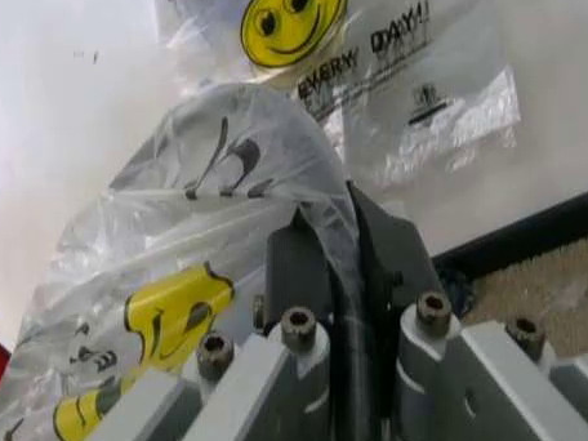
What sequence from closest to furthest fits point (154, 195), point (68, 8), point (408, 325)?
point (408, 325) → point (154, 195) → point (68, 8)

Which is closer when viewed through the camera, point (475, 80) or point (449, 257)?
point (475, 80)

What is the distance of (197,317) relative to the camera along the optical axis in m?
0.156

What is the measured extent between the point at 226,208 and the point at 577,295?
50.6cm

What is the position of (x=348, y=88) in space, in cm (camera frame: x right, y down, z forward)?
(5.4, -9.8, 41.3)

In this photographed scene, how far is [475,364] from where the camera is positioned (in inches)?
2.97

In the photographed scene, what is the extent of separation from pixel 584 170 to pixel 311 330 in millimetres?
530

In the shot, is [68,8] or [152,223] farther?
[68,8]

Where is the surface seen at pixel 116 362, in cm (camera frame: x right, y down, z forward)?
(-7.1, 4.3, 16.7)

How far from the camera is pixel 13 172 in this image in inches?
23.13

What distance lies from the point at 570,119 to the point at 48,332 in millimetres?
513

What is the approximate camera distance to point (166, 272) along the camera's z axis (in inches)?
6.41

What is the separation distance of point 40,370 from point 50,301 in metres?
0.023

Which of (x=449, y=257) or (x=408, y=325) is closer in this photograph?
(x=408, y=325)

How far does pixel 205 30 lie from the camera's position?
422 millimetres

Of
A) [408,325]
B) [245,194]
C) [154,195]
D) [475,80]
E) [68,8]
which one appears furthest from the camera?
[68,8]

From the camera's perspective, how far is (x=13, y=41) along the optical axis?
0.488 meters

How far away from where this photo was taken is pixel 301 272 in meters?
0.104

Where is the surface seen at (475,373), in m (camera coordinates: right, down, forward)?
(0.032, 0.020, 0.075)

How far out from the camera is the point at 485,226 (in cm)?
54.5

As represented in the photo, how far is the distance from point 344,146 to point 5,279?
2.056 feet

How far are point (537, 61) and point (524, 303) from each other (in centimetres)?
22.5

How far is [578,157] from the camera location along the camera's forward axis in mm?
485
